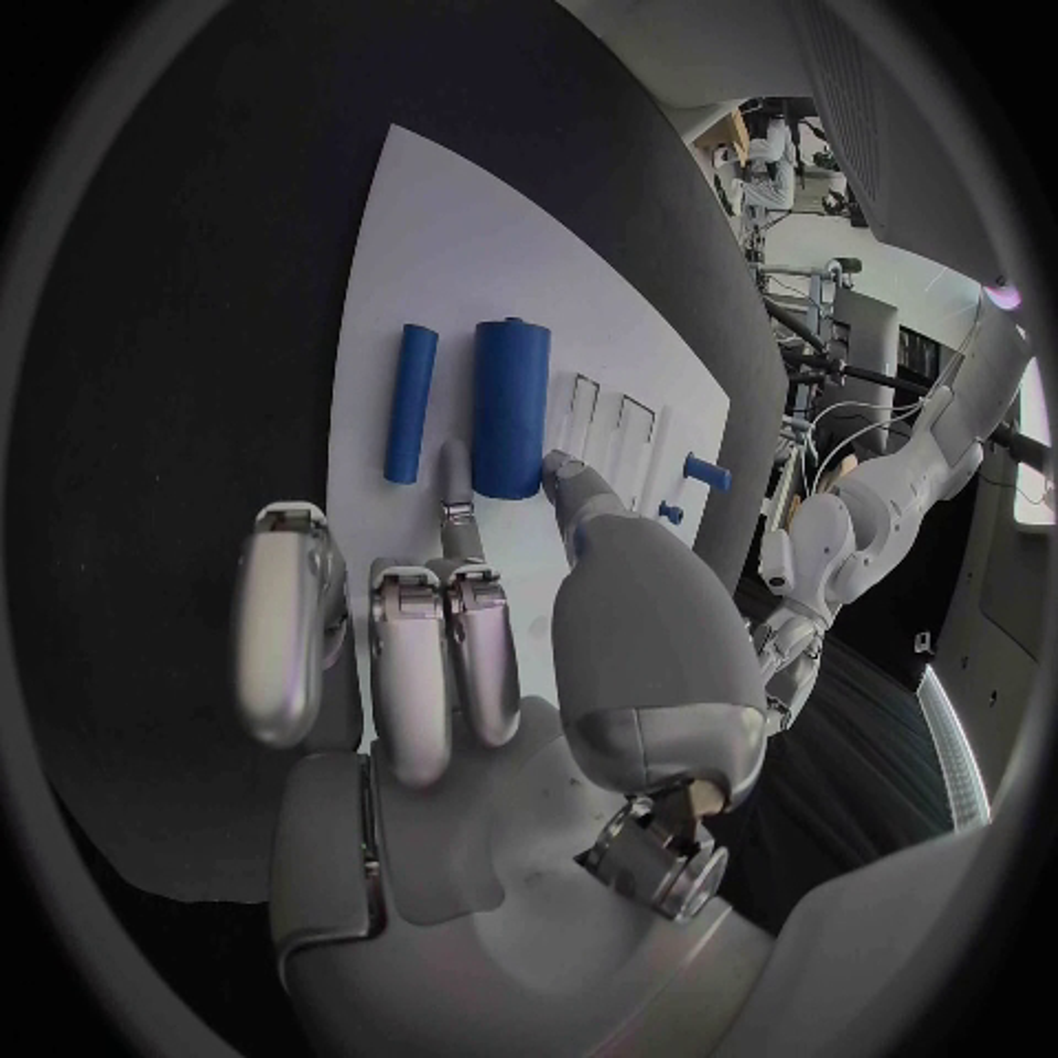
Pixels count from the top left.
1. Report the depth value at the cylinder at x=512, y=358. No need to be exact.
It's 113 millimeters away.
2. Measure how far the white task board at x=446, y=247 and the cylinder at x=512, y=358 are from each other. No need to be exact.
approx 53 millimeters
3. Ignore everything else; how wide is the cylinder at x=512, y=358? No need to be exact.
Just about 30 millimeters.
